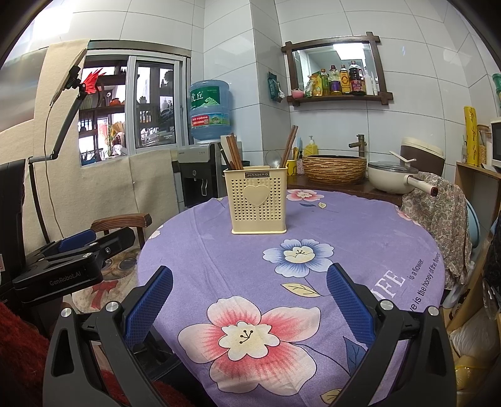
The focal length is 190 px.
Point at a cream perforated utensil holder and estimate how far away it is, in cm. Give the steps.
Location: (256, 190)
Opposite edges: (255, 166), (255, 233)
Size in the image = 233 - 166 = 67 px
True size ~ 15.9 cm
Distance = focal length * true size / size in the image = 190 * 15.9 / 67 = 45.1 cm
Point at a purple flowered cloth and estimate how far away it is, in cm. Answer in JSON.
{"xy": [251, 317], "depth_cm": 22.0}
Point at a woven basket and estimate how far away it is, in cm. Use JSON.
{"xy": [340, 170], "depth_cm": 86.5}
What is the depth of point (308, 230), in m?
0.46
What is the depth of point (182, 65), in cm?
105.0
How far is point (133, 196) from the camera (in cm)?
98.9
